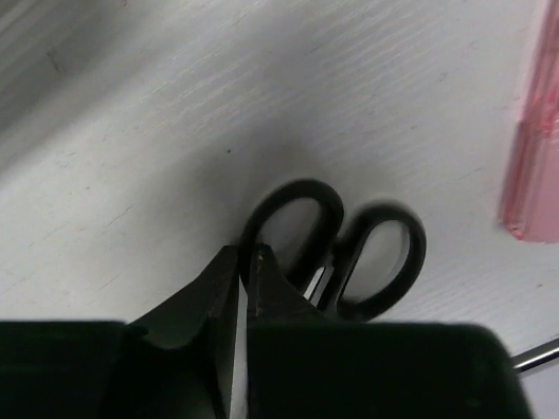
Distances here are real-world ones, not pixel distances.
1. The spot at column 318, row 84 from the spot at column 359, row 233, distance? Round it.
5 cm
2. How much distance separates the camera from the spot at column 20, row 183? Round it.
13 cm
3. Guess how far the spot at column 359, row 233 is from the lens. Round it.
15 cm
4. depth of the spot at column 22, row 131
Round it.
12 cm
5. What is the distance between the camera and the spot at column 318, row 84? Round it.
12 cm
